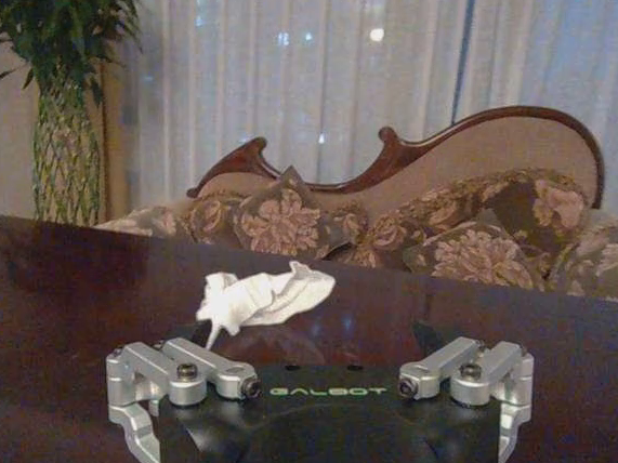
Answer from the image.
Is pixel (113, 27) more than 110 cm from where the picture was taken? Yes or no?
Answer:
Yes
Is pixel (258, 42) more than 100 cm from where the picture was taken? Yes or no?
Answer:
Yes
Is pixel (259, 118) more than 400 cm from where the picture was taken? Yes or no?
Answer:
No
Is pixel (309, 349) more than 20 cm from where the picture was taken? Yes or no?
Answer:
Yes
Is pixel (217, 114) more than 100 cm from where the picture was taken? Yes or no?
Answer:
Yes
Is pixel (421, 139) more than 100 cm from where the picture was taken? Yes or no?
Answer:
Yes
